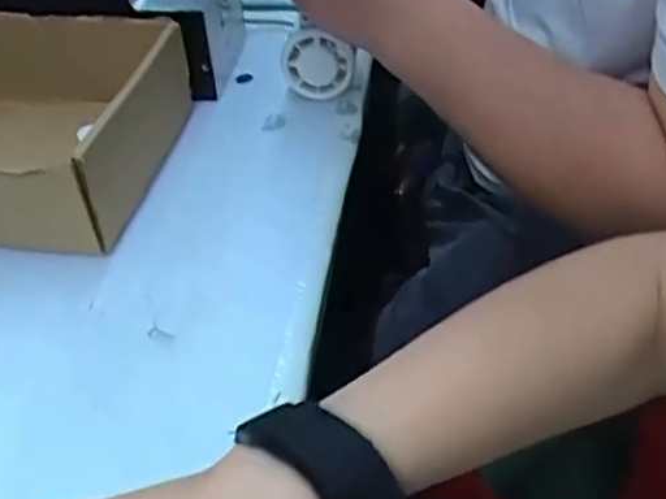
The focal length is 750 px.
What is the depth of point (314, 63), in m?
0.581
